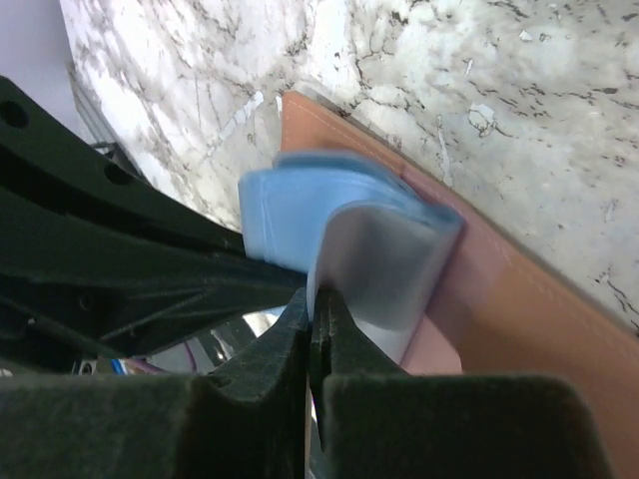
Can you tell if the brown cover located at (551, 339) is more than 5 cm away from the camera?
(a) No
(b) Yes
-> b
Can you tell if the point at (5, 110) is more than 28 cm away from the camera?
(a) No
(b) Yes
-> a
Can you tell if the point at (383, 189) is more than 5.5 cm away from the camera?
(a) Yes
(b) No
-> a
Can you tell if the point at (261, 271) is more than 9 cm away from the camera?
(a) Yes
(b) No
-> a
